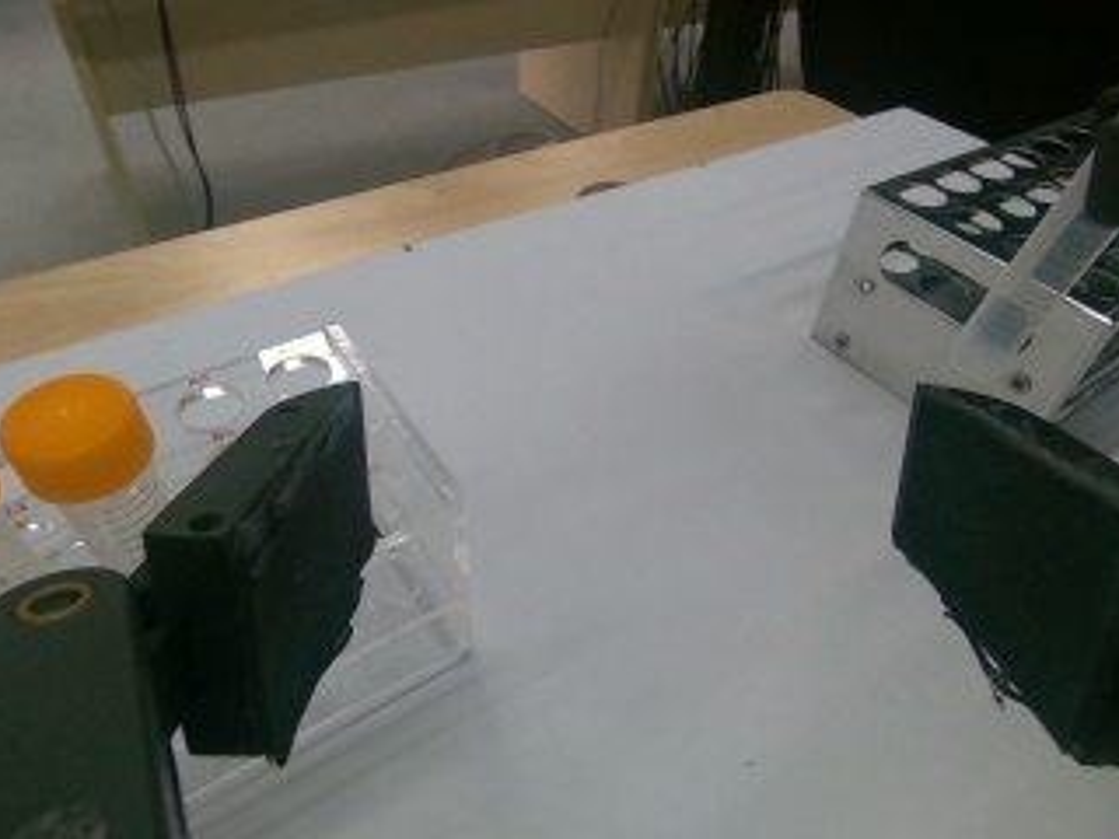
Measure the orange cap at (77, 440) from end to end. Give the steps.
True span ≈ 2.1 cm
Edge pixels: (50, 385), (104, 494)
Apparent span = √((104 − 50)² + (494 − 385)²) = 122 px
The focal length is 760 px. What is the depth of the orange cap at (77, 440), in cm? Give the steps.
Distance = focal length × true span ÷ apparent span = 760 × 2.1 ÷ 122 = 13.1 cm
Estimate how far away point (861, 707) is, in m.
0.22
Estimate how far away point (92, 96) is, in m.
1.26
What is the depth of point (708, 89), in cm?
147.1
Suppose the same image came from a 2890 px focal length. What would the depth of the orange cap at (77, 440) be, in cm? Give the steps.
Distance = focal length × true span ÷ apparent span = 2890 × 2.1 ÷ 122 = 49.7 cm
